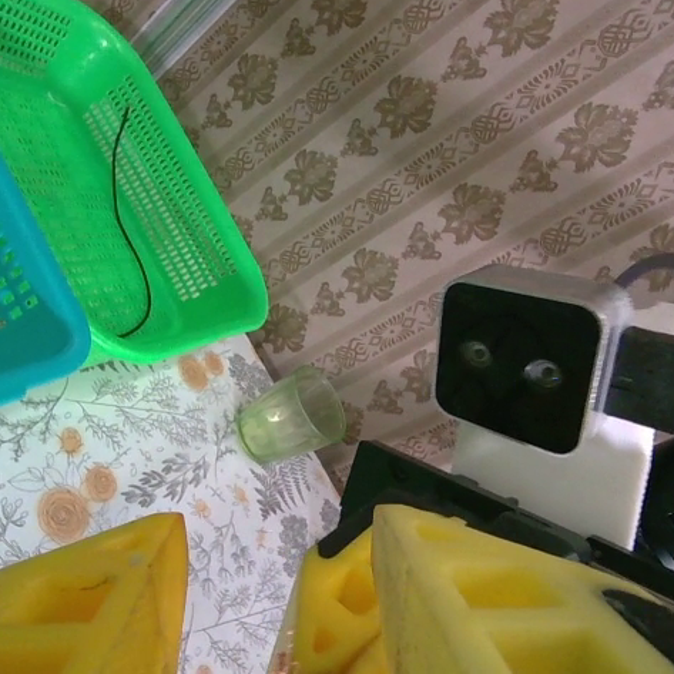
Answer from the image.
**Is the floral cloth at (120, 442) less or more of a hazard to an arm working on the left side of the view than to one on the right?
A. more
B. less**
A

**Placing a thin print of this photo face up on a lightbox and looking down, which side would the floral cloth at (120, 442) appear on: left or right?
A. left
B. right**
A

